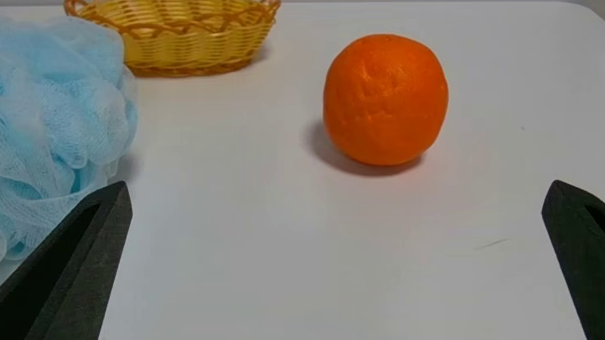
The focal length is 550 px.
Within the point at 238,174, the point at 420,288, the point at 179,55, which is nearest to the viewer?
the point at 420,288

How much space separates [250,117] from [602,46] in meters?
0.340

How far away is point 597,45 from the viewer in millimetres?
515

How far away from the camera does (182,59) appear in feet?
1.480

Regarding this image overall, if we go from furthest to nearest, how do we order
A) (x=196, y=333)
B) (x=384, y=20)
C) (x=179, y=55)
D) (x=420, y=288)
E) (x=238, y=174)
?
(x=384, y=20) > (x=179, y=55) > (x=238, y=174) > (x=420, y=288) > (x=196, y=333)

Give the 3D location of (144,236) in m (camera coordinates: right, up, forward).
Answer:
(-0.086, -0.036, 0.291)

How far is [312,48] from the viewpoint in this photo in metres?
0.519

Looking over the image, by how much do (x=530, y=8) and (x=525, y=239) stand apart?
39.8 centimetres

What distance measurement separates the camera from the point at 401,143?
31.8 centimetres

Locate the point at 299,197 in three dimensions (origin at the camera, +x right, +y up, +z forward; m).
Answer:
(-0.002, -0.017, 0.321)

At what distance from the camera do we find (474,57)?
49.9cm

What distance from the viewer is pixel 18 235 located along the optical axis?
24.0 cm

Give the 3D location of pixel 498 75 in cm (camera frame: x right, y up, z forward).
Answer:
(16.2, 7.7, 46.3)

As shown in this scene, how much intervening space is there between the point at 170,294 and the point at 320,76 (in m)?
0.263

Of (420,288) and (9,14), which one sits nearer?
(420,288)

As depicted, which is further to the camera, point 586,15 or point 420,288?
point 586,15

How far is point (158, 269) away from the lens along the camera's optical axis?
26.9 cm

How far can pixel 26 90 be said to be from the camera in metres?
0.234

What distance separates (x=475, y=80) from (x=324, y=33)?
0.546 feet

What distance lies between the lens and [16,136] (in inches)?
8.77

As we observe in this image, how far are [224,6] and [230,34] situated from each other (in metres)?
0.065

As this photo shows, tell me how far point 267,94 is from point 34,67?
21.2 cm
